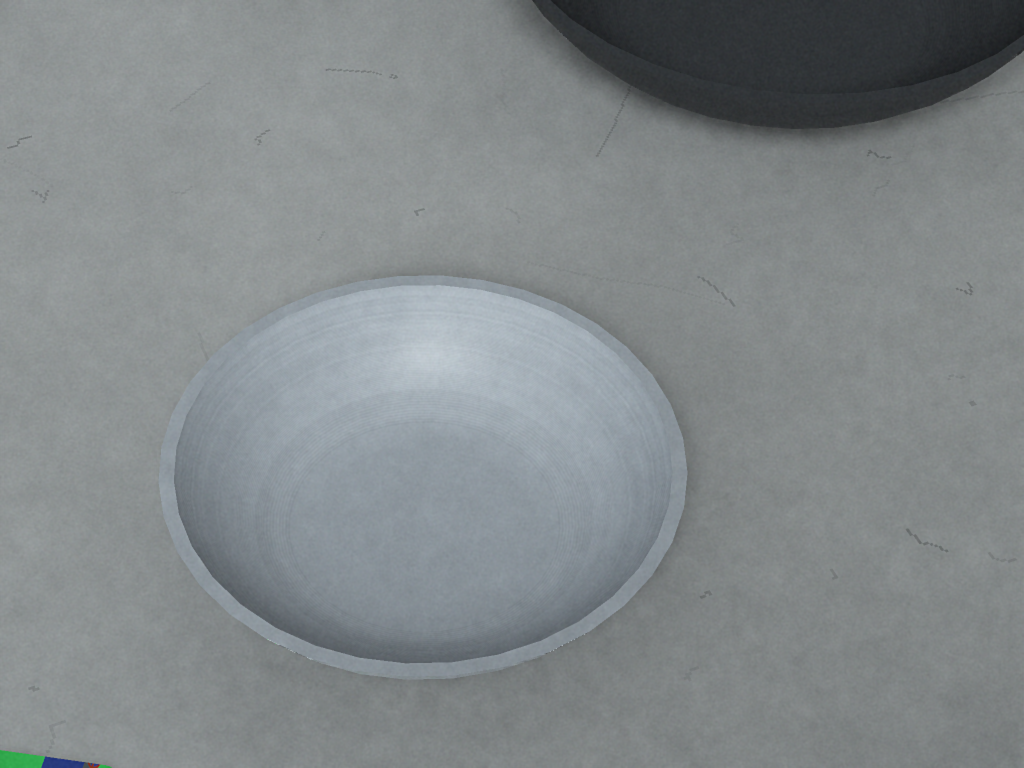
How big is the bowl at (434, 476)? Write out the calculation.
Physical size ≈ 10.4 cm
Opposite edges: (159, 483), (686, 471)
Apparent size = √((686 − 159)² + (483 − 471)²) = 527 px
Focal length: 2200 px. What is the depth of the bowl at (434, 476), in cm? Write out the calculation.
Depth = focal length × physical size / apparent size = 2200 × 10.4 / 527 = 43.4 cm
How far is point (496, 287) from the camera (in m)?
0.473
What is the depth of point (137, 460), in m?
0.469
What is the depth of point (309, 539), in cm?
45.1
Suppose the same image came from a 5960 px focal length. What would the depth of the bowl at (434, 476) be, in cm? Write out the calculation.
Depth = focal length × physical size / apparent size = 5960 × 10.4 / 527 = 117.6 cm
